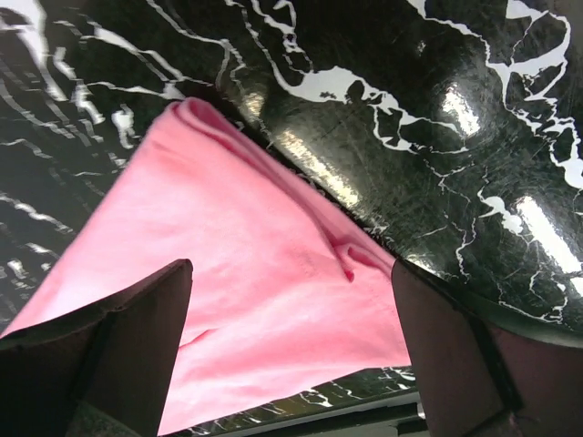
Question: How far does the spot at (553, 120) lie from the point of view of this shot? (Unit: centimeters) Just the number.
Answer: 14.2

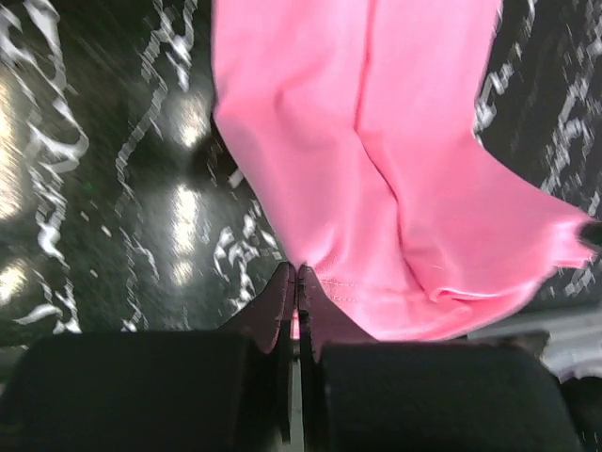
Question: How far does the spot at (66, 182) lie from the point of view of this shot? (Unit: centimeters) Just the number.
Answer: 21.1

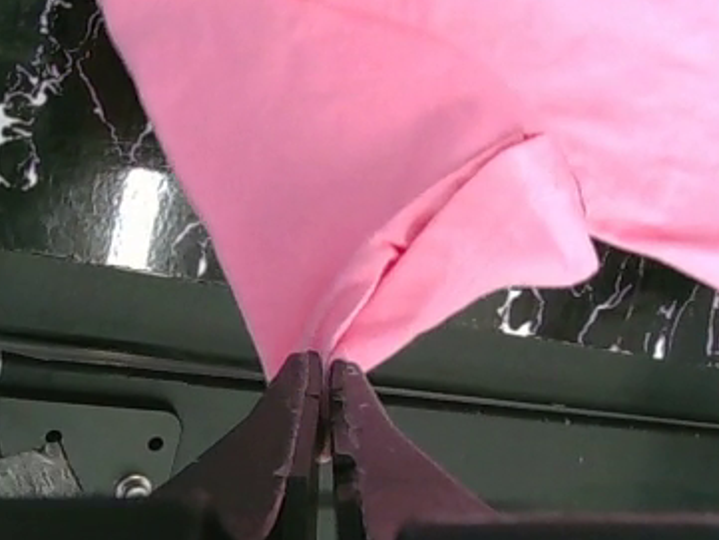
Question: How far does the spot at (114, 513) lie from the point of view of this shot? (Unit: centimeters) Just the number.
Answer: 3.5

